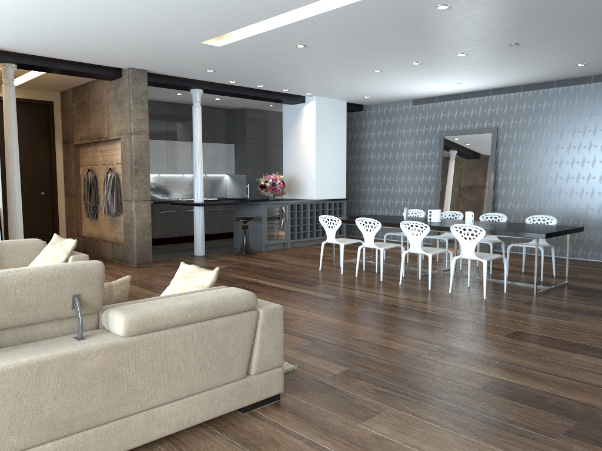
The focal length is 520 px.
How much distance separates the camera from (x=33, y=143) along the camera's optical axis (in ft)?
31.6

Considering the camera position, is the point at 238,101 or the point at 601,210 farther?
the point at 238,101

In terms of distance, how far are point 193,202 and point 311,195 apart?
2475 millimetres

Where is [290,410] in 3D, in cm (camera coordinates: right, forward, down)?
(-6, 302, 107)

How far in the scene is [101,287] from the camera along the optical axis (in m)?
2.52

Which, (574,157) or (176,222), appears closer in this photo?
(574,157)

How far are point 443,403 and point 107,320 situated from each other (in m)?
1.97

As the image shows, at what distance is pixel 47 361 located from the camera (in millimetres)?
2197

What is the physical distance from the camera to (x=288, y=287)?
6.48 metres

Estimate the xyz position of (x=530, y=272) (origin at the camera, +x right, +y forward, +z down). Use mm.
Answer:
(3282, 7453, 677)

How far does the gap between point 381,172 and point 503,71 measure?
392 cm

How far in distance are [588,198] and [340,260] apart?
4246mm

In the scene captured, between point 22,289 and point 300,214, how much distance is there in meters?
8.27

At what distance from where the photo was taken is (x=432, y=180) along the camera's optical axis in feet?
34.8

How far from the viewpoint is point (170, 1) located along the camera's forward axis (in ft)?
16.0

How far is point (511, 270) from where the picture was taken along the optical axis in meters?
7.65

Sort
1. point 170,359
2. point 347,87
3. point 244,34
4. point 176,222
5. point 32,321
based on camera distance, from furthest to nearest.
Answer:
1. point 176,222
2. point 347,87
3. point 244,34
4. point 170,359
5. point 32,321

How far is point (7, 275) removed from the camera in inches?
87.8

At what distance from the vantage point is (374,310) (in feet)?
17.5

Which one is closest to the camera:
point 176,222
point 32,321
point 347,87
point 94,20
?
point 32,321

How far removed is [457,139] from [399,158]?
4.65 feet

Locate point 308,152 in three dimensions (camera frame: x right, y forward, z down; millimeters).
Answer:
(149, 10600, -1476)

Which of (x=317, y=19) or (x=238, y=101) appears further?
(x=238, y=101)
